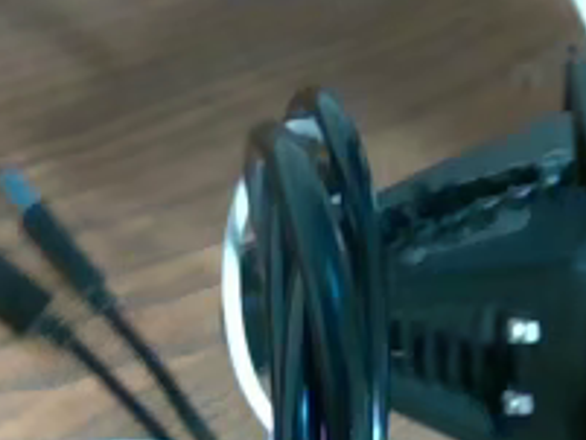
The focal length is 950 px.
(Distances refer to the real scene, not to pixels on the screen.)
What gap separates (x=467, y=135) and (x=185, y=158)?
0.14 meters

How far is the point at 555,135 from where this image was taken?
0.19 meters

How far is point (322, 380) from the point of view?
87 mm

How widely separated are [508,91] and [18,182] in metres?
0.23

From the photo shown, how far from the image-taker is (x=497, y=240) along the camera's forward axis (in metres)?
0.18

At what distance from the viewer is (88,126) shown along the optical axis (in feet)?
1.11

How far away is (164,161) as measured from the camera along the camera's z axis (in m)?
0.35

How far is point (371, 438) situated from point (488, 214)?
10.4 cm

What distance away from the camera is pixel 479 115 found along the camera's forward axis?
425mm

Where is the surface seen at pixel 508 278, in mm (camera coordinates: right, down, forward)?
(39, 11, 170)

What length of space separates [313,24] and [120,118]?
9.7 centimetres

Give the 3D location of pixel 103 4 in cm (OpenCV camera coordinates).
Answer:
(-6.9, -7.9, 35.3)

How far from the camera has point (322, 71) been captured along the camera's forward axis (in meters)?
0.39

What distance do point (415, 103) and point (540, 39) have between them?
90mm

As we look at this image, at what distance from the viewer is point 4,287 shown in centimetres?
30.9

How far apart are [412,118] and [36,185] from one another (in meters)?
0.16

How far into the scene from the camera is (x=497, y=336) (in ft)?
0.60

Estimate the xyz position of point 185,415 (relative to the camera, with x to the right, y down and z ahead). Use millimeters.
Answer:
(-37, 67, 325)
